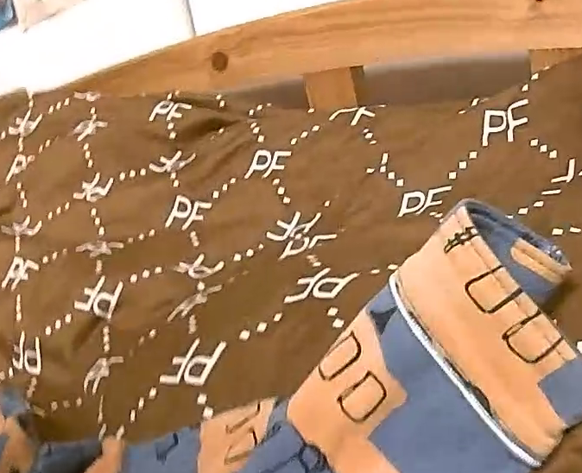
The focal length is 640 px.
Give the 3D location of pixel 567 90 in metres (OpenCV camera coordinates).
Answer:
(0.153, -0.090, 0.344)

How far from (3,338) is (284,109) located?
29.6 cm

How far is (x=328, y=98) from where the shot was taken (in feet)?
1.748

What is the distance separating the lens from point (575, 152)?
1.083 feet

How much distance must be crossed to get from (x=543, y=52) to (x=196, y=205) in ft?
0.921

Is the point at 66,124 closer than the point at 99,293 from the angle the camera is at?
No

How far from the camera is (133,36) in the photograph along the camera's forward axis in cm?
71.6

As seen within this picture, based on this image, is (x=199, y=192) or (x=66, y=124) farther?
(x=66, y=124)

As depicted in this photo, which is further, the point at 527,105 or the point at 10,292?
the point at 10,292

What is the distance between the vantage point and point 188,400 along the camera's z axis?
29.7 cm

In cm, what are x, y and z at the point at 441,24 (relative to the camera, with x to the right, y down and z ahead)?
(10.2, -16.0, 45.4)

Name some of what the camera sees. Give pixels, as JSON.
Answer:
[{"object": "hem", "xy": [504, 336]}]

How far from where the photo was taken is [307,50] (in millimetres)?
528

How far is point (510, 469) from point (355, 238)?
0.663 feet

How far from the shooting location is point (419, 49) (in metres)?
0.473

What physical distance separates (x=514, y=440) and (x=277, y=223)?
0.310m

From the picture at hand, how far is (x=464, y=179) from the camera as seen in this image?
0.377 m

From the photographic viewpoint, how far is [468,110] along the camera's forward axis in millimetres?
411
